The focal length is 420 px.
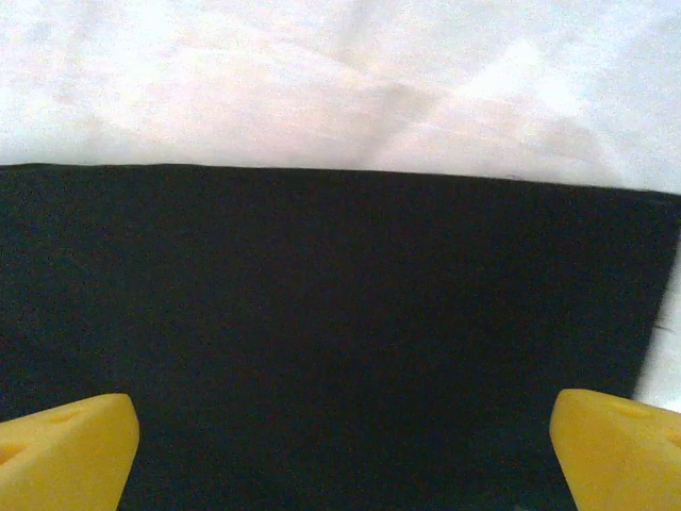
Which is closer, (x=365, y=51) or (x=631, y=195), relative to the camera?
(x=631, y=195)

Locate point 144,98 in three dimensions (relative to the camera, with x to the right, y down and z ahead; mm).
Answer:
(-82, -68, 177)

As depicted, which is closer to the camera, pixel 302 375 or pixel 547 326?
pixel 547 326

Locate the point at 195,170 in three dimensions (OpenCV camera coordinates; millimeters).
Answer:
(-57, -35, 169)

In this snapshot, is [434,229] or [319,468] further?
[319,468]

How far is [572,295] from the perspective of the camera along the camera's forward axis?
12.4 cm

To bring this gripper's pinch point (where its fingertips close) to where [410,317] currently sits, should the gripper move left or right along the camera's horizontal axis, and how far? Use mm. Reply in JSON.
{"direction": "right", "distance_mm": 24}

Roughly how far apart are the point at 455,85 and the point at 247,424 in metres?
0.15

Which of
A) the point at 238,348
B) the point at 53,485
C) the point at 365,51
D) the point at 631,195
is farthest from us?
the point at 238,348

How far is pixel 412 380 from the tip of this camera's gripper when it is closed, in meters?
0.06

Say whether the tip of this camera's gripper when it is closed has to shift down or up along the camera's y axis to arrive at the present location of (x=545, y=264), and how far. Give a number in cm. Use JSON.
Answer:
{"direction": "up", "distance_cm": 3.3}

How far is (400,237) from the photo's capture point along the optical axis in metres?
0.14

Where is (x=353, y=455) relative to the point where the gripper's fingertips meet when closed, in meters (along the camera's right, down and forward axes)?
(0.005, 0.039, 0.062)

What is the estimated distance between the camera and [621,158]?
0.383ft

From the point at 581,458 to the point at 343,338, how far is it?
8.4cm

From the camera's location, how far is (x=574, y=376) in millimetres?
126

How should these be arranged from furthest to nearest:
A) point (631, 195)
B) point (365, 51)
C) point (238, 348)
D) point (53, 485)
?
point (238, 348)
point (365, 51)
point (631, 195)
point (53, 485)

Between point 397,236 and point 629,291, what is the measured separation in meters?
0.07

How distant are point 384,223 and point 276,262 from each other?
4.5 cm

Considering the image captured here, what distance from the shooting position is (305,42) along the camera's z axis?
0.484 feet

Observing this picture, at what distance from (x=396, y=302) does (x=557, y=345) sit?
51 millimetres

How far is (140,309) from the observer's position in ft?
0.60

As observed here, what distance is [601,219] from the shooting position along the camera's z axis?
119mm

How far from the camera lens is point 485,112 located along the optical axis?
12.9 centimetres

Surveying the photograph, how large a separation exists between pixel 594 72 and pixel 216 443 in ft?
0.62

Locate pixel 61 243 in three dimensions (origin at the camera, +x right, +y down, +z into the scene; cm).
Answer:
(-13.0, -0.7, 19.6)

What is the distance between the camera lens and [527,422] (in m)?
0.13
